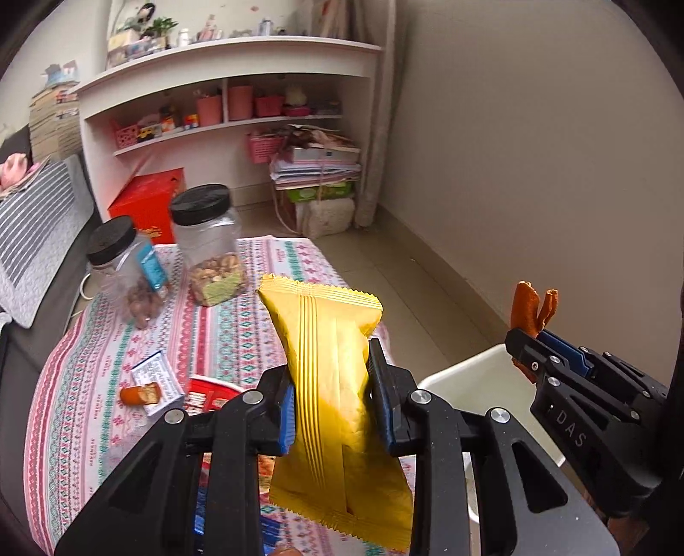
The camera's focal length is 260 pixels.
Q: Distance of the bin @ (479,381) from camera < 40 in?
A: yes
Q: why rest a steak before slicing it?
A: Resting lets the juices settle back into the meat so less runs out when you cut it.
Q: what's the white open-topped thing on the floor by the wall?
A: a plastic bin
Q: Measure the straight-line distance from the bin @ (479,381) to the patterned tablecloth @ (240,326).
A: 16.2 in
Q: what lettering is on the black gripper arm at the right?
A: DAS
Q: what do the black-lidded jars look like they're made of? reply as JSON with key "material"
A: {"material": "clear plastic"}
